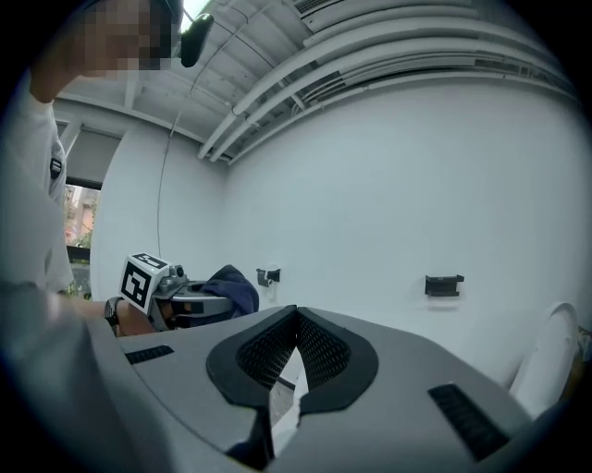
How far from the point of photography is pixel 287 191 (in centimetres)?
112.4

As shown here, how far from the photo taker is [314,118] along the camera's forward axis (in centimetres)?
106.4

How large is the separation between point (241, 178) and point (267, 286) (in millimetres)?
1346

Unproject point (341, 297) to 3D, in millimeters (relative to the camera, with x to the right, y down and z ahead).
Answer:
(260, 350, 773)

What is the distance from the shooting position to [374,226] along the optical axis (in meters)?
0.72

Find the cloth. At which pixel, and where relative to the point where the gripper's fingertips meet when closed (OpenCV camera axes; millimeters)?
(228, 288), offset (-96, 22, 81)

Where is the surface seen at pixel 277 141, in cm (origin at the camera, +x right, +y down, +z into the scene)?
(-21.3, -102.4, 130.2)

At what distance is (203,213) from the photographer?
62.91 inches

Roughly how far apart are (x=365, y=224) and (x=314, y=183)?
47.5cm

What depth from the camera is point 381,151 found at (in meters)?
0.72

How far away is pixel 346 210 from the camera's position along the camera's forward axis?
2.703 feet

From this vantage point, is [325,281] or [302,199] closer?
[325,281]

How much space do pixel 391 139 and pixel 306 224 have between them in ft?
2.67

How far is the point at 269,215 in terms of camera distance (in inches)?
47.61

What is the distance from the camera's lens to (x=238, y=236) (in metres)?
1.47

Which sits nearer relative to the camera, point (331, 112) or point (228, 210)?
point (331, 112)

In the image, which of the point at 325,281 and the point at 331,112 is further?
the point at 331,112

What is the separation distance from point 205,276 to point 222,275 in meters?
1.72
